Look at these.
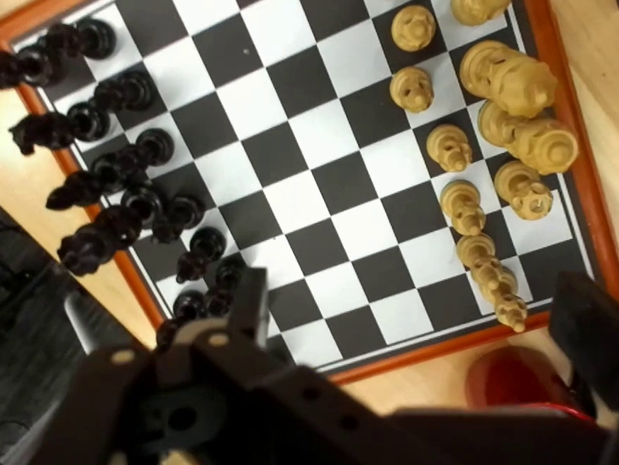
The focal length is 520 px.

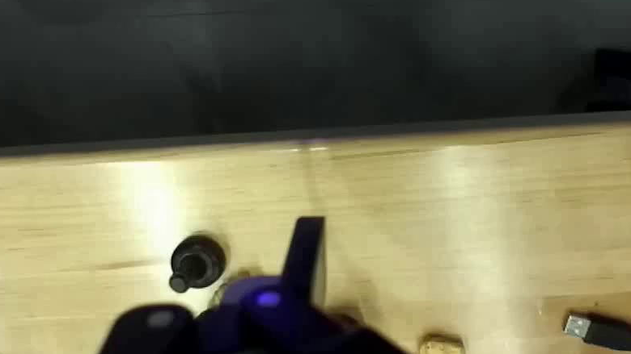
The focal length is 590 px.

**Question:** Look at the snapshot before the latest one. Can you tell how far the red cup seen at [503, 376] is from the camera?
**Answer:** ~0.408 m

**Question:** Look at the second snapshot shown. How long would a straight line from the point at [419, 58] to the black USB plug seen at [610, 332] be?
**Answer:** ~1.014 m

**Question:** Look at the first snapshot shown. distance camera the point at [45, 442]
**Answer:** ~0.084 m

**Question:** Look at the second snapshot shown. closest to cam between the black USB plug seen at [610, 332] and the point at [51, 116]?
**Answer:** the black USB plug seen at [610, 332]

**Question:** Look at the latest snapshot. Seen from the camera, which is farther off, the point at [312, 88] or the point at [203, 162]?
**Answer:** the point at [312, 88]

